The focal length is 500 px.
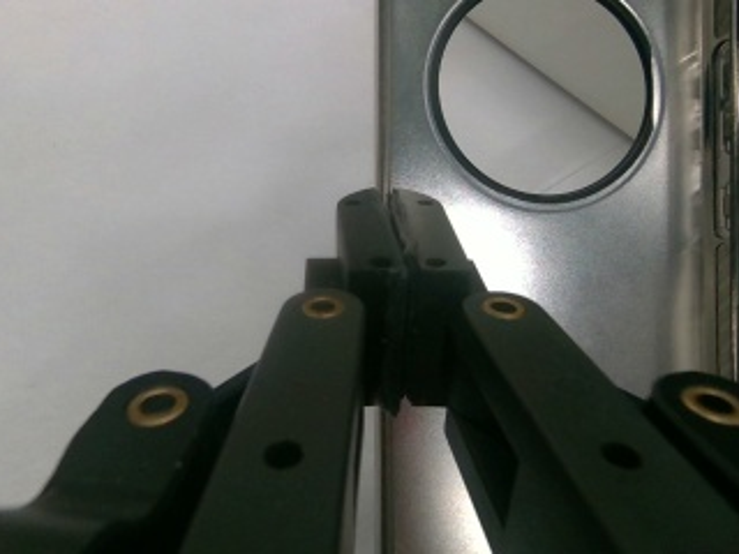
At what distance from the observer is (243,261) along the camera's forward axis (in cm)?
22.4

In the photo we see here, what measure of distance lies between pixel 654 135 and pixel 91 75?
0.942ft

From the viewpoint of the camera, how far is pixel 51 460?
16.7 centimetres

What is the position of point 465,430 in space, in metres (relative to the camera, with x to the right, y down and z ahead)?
(0.014, 0.023, 0.075)

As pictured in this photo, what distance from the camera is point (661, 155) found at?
0.351 feet

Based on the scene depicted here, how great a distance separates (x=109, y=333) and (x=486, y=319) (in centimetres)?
17.3

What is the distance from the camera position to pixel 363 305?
0.082m

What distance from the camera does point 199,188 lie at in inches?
9.56

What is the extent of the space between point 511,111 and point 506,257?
0.764 feet

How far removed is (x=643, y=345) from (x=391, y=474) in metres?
0.060

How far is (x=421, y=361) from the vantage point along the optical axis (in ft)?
0.270

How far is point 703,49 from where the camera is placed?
11.1cm

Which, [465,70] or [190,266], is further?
[465,70]

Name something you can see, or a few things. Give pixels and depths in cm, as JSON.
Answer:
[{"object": "cover", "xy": [578, 278], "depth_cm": 11.0}]

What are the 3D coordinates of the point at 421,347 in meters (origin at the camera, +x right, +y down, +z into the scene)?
(0.008, 0.011, 0.082)

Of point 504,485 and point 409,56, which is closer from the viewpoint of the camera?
point 504,485

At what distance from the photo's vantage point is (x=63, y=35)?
28.9cm

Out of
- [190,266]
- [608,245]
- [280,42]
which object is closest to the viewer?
[608,245]
